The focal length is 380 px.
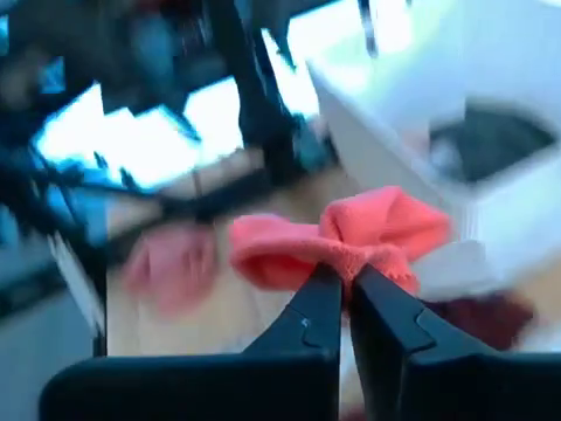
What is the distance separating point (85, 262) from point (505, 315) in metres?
0.614

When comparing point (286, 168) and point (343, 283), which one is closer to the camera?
point (343, 283)

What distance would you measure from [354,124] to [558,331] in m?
0.323

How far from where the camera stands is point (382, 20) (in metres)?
0.545

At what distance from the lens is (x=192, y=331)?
0.541 m

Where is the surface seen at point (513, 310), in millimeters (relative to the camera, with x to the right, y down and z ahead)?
(266, 114, 408)

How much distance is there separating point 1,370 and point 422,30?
32.39 inches

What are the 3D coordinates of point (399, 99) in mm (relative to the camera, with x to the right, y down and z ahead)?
(201, -186, 624)

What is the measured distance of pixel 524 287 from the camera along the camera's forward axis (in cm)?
42.8

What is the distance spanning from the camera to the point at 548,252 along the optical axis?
41.3cm

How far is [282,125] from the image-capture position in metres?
0.596

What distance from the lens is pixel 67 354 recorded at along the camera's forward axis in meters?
0.586

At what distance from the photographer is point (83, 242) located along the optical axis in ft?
2.051

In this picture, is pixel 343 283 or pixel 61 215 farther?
pixel 61 215

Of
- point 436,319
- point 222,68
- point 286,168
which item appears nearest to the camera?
point 436,319

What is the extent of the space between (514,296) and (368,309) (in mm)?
441

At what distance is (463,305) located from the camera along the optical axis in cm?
40.5

